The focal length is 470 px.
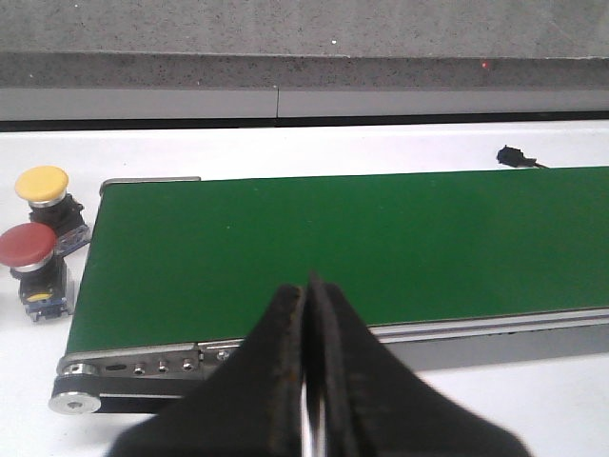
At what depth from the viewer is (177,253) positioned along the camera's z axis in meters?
0.34

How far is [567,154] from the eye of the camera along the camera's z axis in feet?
1.89

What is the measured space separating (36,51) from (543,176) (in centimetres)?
49.7

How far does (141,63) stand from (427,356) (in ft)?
1.28

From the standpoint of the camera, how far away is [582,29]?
0.61 m

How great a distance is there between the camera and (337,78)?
530 millimetres

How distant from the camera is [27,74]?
477mm

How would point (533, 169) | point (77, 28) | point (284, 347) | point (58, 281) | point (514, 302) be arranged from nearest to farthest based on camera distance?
point (284, 347)
point (514, 302)
point (58, 281)
point (533, 169)
point (77, 28)

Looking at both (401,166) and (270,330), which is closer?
(270,330)

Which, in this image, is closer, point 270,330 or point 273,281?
point 270,330

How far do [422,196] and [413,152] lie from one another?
16.8 cm

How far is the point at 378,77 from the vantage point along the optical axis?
536 millimetres

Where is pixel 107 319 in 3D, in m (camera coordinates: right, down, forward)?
(-0.124, 0.070, 0.294)

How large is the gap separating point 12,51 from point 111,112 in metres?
0.11

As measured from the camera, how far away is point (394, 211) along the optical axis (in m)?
0.38

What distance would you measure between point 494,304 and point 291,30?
37.5 cm

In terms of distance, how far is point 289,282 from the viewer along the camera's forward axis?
327 mm

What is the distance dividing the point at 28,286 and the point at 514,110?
57.7cm

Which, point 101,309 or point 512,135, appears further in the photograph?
point 512,135

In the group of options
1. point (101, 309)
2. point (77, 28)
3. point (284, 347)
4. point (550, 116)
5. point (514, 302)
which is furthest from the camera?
point (550, 116)

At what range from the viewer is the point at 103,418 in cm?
31.9

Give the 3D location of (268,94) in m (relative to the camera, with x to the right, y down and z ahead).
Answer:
(-0.042, -0.130, 0.541)

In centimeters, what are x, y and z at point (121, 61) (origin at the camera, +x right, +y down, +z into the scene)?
(-18.7, -14.8, 47.9)
